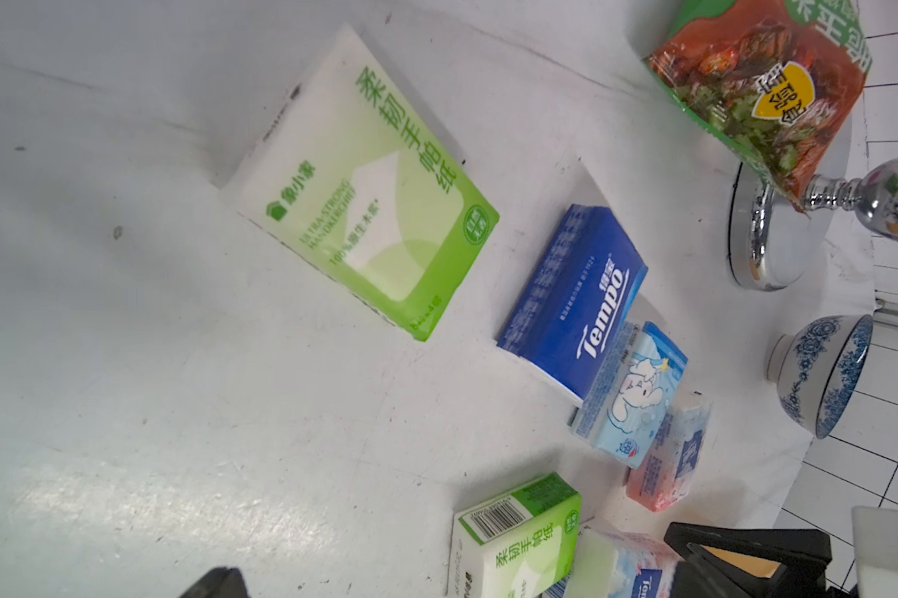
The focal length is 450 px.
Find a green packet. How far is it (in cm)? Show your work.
Pixel: (350, 182)
Opposite edges: (281, 109), (478, 252)
Size in the image = sqrt((478 - 281)^2 + (252 - 109)^2) = 243 px
Real size: about 7.3 cm
Distance from the camera = focal length * real size / size in the image = 450 * 7.3 / 243 = 13.5 cm
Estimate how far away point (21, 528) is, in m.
0.124
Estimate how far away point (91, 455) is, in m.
0.129
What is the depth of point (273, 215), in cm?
11.5
